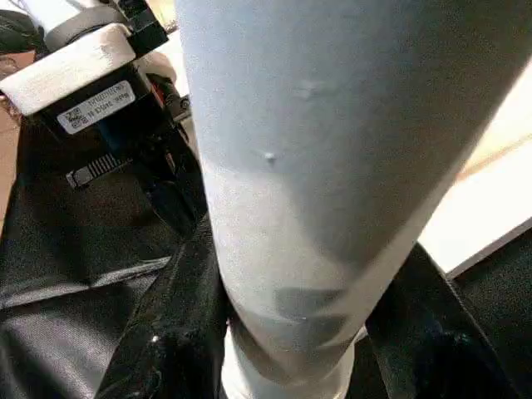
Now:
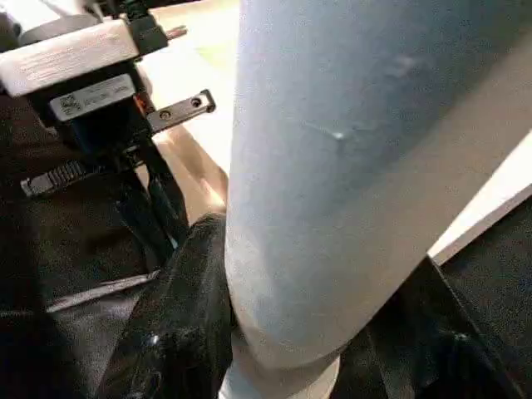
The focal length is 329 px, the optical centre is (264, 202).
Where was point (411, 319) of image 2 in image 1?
on the gripper
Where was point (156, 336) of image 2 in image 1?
on the gripper
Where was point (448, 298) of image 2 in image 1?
on the gripper
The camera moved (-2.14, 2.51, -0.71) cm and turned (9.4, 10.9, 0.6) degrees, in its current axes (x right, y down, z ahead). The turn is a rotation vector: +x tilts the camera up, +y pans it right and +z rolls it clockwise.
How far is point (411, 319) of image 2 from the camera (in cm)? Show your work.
Match in image 1: it moves with the camera, so can't triangulate
Depth ≈ 6.9 cm
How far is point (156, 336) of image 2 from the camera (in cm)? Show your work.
Match in image 1: it moves with the camera, so can't triangulate
Depth ≈ 6.0 cm
